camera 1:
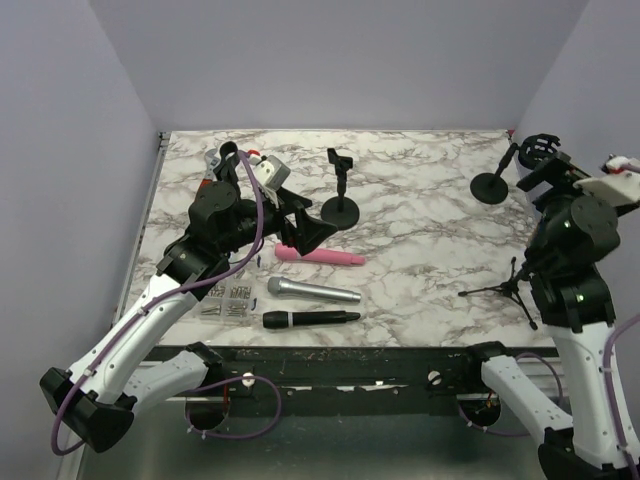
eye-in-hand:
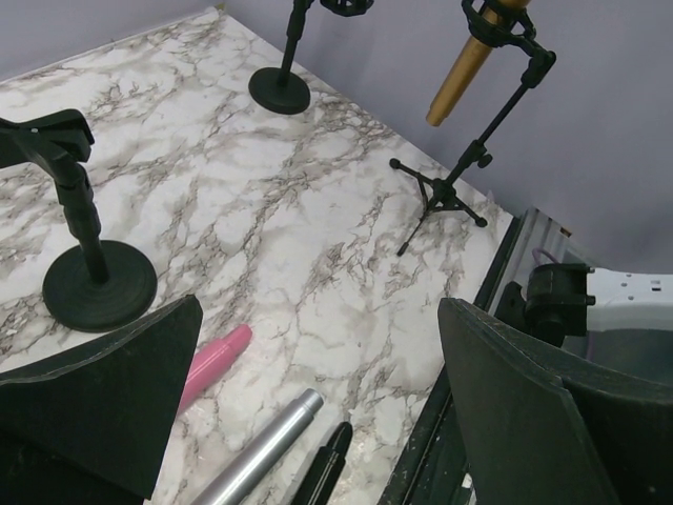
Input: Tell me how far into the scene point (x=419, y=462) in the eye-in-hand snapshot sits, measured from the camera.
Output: 464 millimeters
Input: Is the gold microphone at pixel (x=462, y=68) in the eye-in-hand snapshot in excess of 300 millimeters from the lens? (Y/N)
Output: Y
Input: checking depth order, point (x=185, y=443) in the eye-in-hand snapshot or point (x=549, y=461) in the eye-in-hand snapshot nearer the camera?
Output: Point (x=549, y=461) in the eye-in-hand snapshot
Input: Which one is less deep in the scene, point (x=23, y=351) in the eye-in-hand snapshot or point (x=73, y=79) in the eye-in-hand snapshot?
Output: Point (x=23, y=351) in the eye-in-hand snapshot
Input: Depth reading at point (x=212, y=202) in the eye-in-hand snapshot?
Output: 561 millimeters
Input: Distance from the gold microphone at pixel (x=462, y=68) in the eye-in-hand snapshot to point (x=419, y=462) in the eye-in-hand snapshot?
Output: 488 millimeters
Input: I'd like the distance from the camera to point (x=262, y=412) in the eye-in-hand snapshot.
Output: 438 millimeters
